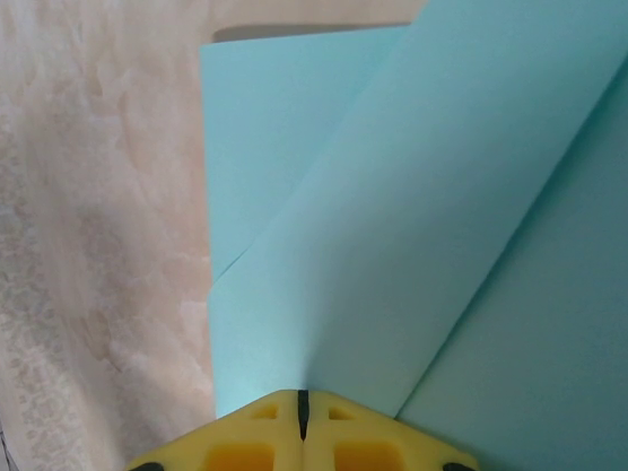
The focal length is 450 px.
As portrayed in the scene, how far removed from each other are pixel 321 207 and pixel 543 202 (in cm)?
3.8

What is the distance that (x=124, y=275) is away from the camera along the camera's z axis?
156mm

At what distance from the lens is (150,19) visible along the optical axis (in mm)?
111

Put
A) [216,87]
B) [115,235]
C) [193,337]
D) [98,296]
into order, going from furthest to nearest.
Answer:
[98,296], [115,235], [193,337], [216,87]

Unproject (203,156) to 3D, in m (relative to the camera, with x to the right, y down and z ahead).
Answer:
(-0.026, -0.019, 0.106)

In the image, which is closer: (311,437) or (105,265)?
(311,437)

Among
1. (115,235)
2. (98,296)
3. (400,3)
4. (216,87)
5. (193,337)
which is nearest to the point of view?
(400,3)

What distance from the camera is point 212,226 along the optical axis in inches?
4.21

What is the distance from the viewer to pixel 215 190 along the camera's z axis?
0.340 ft

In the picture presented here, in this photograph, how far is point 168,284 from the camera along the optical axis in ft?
0.435

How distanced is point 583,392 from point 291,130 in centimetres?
6.1

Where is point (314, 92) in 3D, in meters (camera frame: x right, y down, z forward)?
(0.000, -0.025, 0.077)

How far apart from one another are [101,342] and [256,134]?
15.0 cm

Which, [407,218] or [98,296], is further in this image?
[98,296]

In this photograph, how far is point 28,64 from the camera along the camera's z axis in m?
0.190

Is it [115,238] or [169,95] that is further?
[115,238]

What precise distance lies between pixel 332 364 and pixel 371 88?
5.2cm

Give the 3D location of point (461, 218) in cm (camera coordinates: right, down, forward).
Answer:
(2.1, -0.2, 6.3)

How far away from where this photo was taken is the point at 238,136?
0.305 feet

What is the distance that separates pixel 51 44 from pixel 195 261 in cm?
11.3

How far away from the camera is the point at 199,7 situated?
0.314ft

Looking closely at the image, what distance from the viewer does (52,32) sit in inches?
6.37

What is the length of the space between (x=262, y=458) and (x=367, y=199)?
0.148 feet
